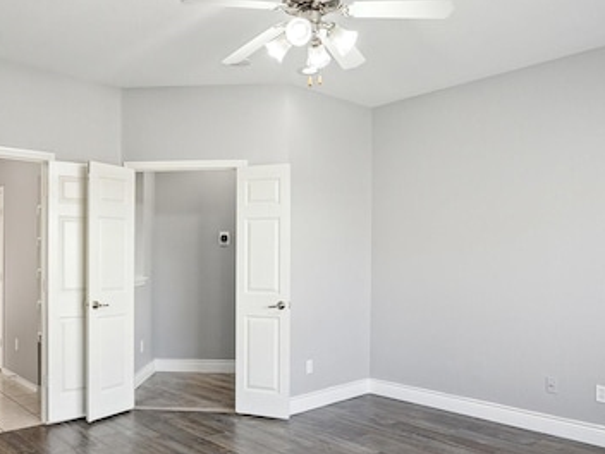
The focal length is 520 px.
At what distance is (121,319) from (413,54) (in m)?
3.20

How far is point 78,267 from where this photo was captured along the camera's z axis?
417 cm

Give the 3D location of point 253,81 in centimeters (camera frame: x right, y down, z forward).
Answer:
(-45, -126, 458)

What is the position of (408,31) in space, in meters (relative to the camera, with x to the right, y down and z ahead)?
(0.69, -1.32, 3.76)

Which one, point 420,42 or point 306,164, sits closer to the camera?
point 420,42

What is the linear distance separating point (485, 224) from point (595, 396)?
1.54m

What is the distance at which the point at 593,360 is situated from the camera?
4.21m

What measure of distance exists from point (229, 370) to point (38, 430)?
2555mm

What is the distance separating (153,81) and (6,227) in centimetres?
275

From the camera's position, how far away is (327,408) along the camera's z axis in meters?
4.79

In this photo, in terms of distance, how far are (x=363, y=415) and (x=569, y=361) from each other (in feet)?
5.41

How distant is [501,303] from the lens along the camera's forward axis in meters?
4.69

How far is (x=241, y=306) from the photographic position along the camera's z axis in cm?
454

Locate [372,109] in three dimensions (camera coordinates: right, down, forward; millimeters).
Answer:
(683, -1206, 5597)

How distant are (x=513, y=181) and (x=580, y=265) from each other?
0.84 metres

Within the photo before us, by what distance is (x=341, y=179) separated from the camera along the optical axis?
5.22 meters

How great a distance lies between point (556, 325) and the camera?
4.40 metres

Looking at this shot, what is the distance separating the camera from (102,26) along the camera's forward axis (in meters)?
3.37

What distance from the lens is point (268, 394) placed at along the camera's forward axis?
14.5ft

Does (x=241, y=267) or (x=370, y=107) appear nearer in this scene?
(x=241, y=267)

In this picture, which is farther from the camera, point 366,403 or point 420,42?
point 366,403
